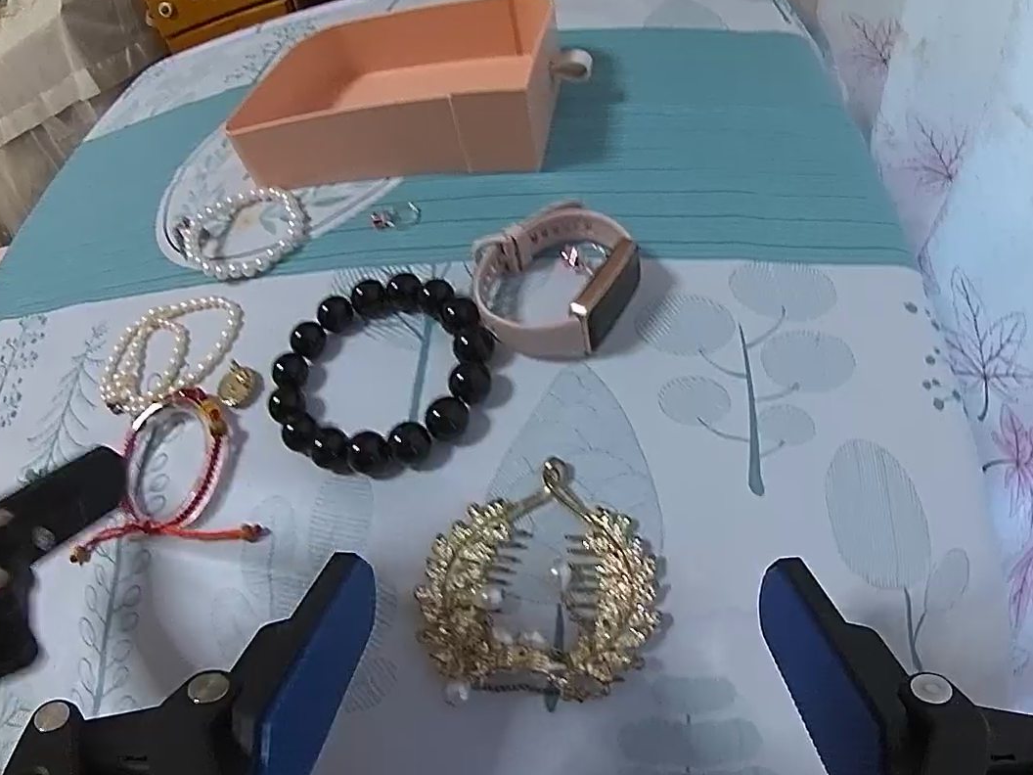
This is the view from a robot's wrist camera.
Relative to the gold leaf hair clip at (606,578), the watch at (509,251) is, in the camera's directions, 3.5cm left, 11.5cm up and 5.6cm forward.
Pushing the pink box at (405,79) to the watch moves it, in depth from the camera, closer
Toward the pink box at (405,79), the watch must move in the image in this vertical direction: up.
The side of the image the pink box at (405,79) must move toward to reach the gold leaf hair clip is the right.
